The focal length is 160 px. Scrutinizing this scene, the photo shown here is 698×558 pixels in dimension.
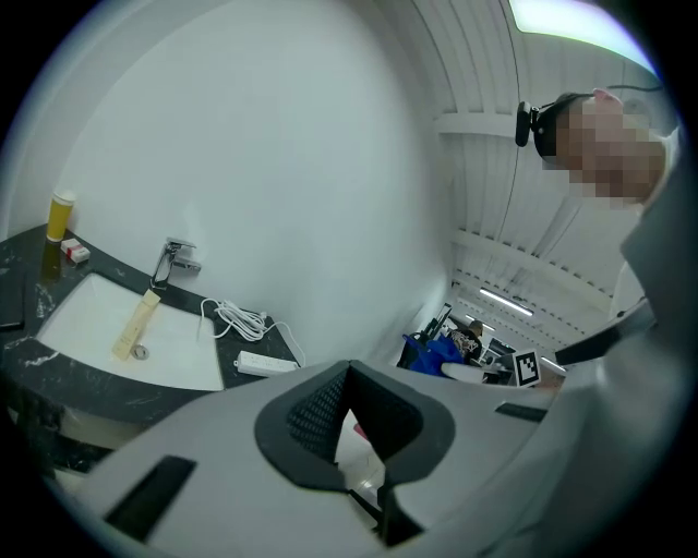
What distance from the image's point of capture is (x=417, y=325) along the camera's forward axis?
13.280 feet

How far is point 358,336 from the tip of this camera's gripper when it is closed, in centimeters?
212.3

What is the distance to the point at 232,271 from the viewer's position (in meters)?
0.805

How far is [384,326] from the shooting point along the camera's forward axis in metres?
2.568

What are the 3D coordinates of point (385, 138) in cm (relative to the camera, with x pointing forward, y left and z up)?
(108.7, -28.5, 115.0)

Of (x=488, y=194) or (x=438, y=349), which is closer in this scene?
(x=438, y=349)

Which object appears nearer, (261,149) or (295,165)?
(261,149)

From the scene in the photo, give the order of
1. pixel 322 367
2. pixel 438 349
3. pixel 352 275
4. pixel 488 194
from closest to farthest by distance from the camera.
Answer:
pixel 322 367 < pixel 438 349 < pixel 352 275 < pixel 488 194

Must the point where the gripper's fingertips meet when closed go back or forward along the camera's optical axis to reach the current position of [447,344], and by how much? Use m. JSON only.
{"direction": "forward", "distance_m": 0.148}

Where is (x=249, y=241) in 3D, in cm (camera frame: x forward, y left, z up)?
(80.7, 55.5, 20.9)

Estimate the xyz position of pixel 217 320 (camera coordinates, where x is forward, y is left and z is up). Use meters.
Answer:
(0.650, 0.636, -0.199)

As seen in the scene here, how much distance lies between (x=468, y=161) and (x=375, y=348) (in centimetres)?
330.7

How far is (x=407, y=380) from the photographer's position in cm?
7.5

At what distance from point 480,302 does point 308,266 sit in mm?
6945

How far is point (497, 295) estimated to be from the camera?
3.742 meters

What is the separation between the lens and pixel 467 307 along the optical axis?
18.901 feet

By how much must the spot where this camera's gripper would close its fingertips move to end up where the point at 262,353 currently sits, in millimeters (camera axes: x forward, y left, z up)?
(547, 408, -284)

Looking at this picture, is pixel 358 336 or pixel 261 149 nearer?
pixel 261 149

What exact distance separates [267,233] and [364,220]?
79.4cm

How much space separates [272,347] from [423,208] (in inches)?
86.49

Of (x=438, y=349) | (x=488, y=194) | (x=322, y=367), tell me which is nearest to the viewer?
(x=322, y=367)

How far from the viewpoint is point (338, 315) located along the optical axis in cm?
163.0

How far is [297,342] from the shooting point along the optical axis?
1374mm

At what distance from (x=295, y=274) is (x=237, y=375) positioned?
73.9 cm

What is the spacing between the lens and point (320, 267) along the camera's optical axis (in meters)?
1.224

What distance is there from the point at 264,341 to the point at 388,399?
2.822 ft

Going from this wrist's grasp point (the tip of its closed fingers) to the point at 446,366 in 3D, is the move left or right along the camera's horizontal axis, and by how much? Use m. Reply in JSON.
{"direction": "right", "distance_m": 0.146}
